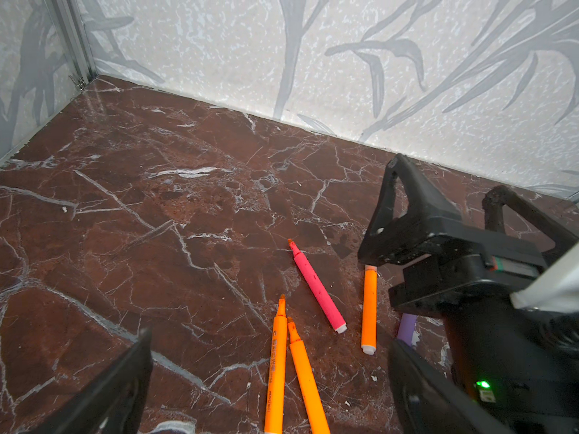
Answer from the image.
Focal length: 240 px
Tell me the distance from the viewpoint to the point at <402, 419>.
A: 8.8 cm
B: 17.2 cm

A

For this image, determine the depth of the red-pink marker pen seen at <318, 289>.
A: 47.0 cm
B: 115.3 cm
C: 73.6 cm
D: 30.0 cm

D

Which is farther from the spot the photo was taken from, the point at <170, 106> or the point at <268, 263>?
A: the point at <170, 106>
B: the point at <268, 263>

A

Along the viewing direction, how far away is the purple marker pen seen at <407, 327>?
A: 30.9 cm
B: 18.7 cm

A

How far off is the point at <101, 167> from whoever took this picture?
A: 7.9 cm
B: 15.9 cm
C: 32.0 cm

C

